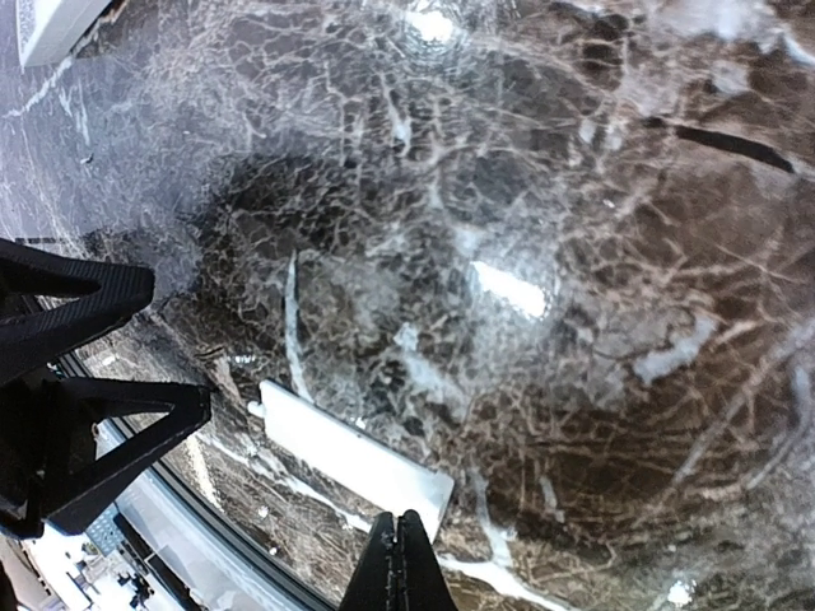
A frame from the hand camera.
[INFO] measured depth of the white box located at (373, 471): 11.0 centimetres
